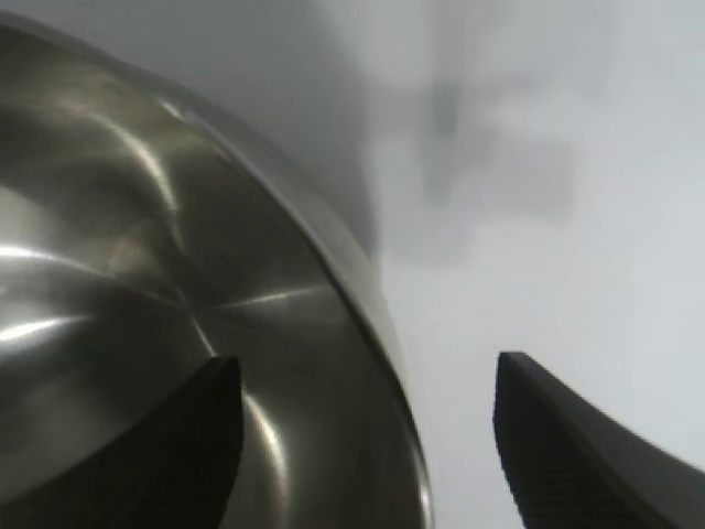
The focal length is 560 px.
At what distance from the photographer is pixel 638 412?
0.633ft

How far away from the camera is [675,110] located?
0.17 meters

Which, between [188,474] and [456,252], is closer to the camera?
[188,474]

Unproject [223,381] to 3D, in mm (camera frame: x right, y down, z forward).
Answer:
(-25, 24, 106)

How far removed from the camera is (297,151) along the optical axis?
0.19 meters

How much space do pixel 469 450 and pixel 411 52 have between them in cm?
14.1

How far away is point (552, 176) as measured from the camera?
179mm

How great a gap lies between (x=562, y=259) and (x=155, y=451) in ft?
0.47

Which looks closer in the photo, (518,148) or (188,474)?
(188,474)

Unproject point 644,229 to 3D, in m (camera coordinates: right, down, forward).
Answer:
(0.090, -0.007, 0.178)

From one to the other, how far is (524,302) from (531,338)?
13 mm

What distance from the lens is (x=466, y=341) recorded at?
0.20m

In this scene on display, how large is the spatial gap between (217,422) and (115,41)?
14.9cm

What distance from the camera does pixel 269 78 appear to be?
7.42 inches

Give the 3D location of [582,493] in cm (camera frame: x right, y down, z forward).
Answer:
(3.2, 3.4, 8.0)

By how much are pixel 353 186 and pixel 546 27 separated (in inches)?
3.01

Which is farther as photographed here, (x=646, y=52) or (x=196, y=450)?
(x=646, y=52)

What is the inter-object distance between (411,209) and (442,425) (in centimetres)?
8.1

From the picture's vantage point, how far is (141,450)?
0.270ft

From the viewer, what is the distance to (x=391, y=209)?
0.19 meters

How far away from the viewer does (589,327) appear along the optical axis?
0.620 ft
